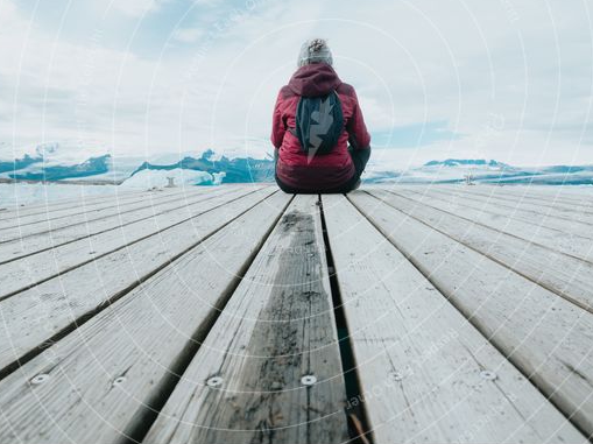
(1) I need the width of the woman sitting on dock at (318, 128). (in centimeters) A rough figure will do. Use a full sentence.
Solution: The real-world width of the woman sitting on dock at (318, 128) is close to 53 cm.
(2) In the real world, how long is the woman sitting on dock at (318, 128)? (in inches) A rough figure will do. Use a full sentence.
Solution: Based on the photo, the length of the woman sitting on dock at (318, 128) is estimated at 34 in.
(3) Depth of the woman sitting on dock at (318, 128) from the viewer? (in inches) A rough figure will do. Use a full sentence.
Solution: Along the camera's viewing axis, the woman sitting on dock at (318, 128) is 97 in out.
